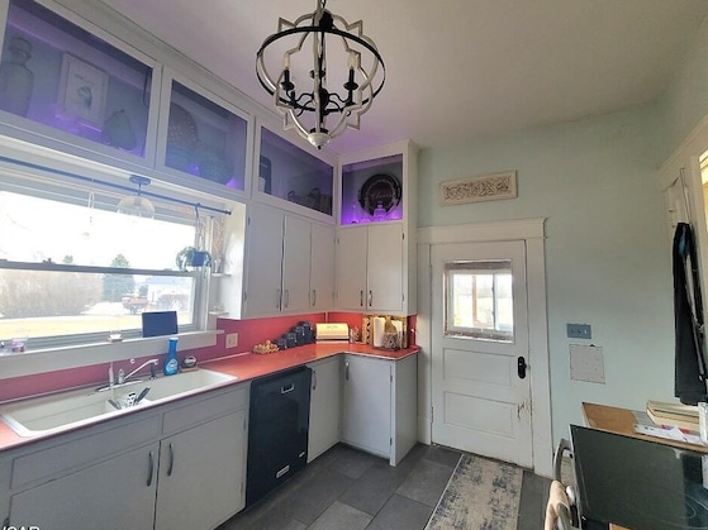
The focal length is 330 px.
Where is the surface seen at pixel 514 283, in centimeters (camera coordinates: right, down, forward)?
(143, 16, 304)

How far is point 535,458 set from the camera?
2880 mm

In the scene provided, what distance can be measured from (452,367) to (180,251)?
103 inches

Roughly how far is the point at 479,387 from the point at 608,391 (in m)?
0.94

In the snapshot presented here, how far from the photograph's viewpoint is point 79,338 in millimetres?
1895

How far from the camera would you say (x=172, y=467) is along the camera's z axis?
1728 millimetres

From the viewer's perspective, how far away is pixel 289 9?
1702mm

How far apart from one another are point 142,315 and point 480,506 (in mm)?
2682

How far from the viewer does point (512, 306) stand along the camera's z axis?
3047 mm

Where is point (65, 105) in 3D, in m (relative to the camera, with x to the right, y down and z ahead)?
(-1.45, -0.80, 1.56)

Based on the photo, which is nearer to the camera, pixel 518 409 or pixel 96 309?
pixel 96 309

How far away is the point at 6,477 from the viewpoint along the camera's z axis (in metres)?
1.17

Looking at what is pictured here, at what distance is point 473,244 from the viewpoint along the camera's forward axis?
10.6 ft

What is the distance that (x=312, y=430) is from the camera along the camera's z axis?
2774mm

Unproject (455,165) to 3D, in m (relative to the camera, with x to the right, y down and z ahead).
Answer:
(1.01, -1.02, 3.38)

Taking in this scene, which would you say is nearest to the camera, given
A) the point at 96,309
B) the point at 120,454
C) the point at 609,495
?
the point at 609,495

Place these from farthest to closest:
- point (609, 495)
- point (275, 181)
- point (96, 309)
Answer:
point (275, 181) → point (96, 309) → point (609, 495)

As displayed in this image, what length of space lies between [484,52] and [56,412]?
3.17 meters

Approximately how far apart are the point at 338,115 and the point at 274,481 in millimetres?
2910

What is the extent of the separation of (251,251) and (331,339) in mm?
1417

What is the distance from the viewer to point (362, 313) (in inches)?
136

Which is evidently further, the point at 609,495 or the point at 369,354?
the point at 369,354
